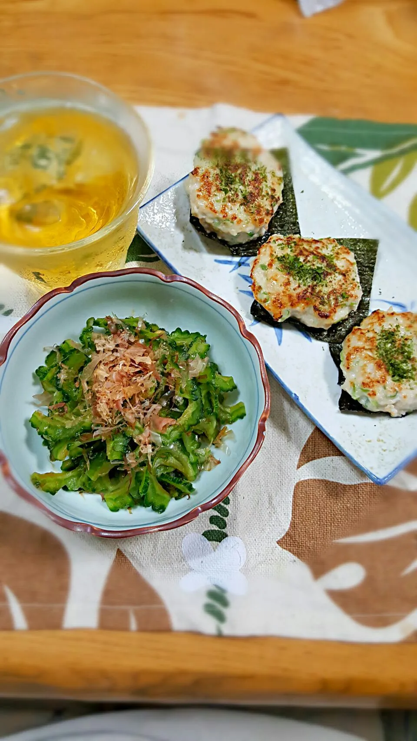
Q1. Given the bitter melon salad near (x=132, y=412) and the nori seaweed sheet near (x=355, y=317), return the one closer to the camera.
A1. The bitter melon salad

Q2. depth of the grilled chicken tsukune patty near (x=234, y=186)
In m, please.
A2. Approx. 0.322m

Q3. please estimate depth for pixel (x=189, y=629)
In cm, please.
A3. Approx. 27.2cm

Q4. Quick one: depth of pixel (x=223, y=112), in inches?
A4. Approx. 14.0in

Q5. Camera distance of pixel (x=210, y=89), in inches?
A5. Approx. 14.2in

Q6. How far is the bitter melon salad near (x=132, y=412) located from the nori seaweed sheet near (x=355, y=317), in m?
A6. Approx. 0.127m

